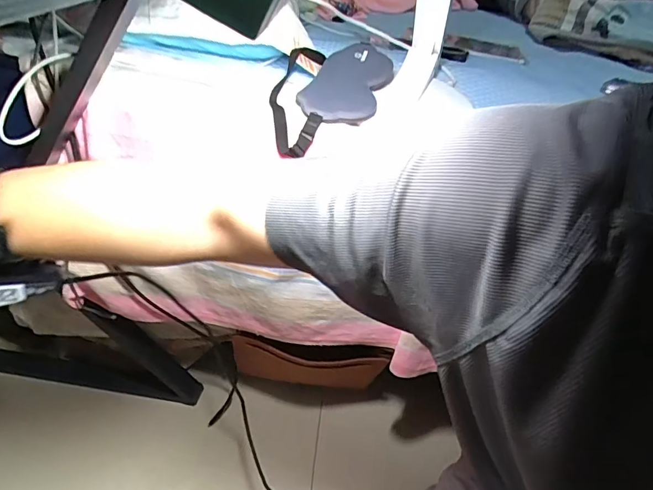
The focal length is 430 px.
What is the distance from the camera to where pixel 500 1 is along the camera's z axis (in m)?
1.361

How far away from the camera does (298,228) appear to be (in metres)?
0.292

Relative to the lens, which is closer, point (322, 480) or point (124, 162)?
point (124, 162)

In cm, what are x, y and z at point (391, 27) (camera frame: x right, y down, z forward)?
(16.9, -56.3, 112.1)

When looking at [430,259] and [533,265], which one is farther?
[430,259]

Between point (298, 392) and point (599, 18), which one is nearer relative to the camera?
point (298, 392)

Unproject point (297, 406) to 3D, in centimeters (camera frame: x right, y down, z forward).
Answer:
(-5.7, 31.9, 85.5)

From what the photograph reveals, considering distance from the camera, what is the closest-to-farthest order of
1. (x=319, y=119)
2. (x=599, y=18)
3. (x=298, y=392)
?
(x=319, y=119)
(x=298, y=392)
(x=599, y=18)

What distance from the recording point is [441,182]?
0.758ft

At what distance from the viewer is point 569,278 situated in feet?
0.609

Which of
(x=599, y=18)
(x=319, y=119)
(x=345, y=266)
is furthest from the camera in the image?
(x=599, y=18)

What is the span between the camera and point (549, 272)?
193 mm

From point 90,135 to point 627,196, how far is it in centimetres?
53.8

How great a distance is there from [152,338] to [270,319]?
0.900ft

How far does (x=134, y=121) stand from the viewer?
51.0 cm

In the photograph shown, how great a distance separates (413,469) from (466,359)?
2.056 feet

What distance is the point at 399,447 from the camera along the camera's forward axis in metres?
0.818

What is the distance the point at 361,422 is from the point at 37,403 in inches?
23.56

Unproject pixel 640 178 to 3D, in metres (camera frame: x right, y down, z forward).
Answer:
(0.129, -0.027, 0.179)

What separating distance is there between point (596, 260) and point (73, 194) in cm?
34.4

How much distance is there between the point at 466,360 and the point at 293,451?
60.9 cm

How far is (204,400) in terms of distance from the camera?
0.837m

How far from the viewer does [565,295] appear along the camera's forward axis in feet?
0.616
